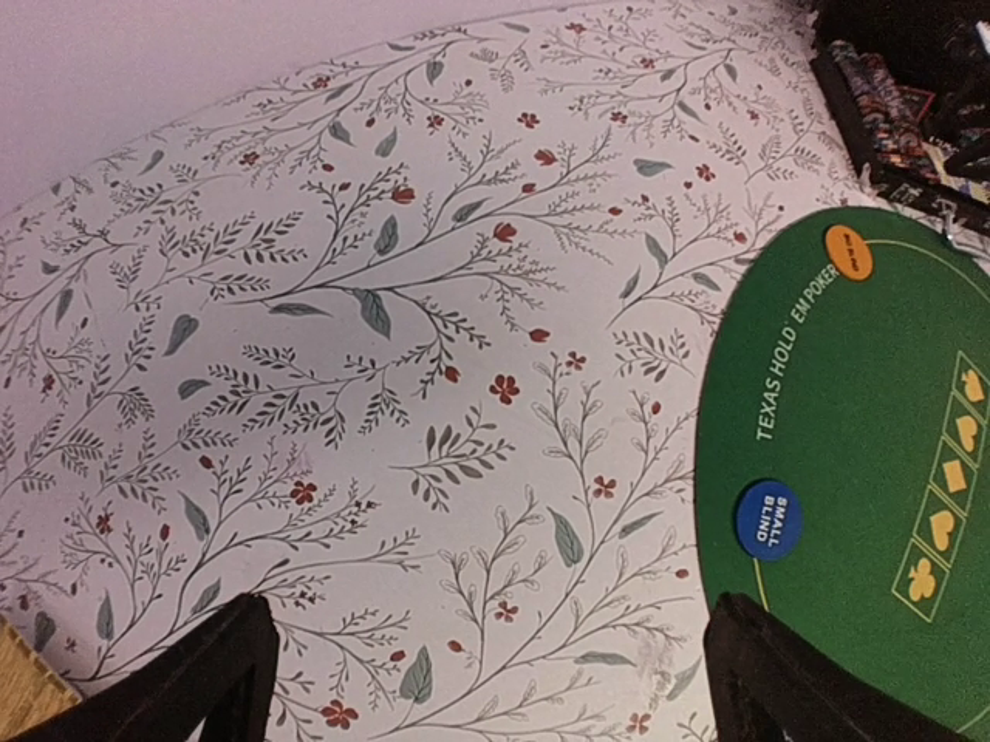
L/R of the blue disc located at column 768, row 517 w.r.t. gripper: right
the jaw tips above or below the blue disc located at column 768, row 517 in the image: below
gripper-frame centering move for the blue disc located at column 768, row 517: 16 centimetres right, 11 centimetres down
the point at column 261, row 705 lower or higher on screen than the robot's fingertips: lower
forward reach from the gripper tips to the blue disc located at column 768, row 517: 15 centimetres
